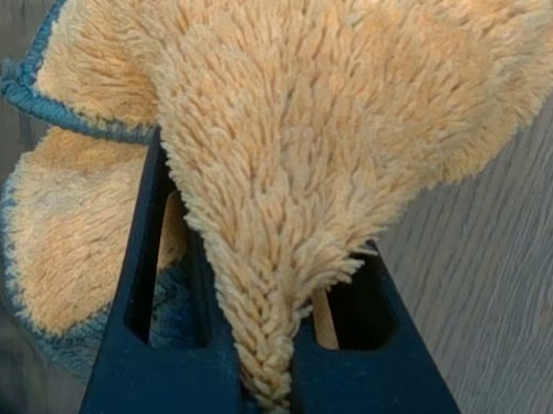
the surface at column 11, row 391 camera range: 52.5cm
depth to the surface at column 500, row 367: 54.2cm
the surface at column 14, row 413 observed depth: 53.6cm
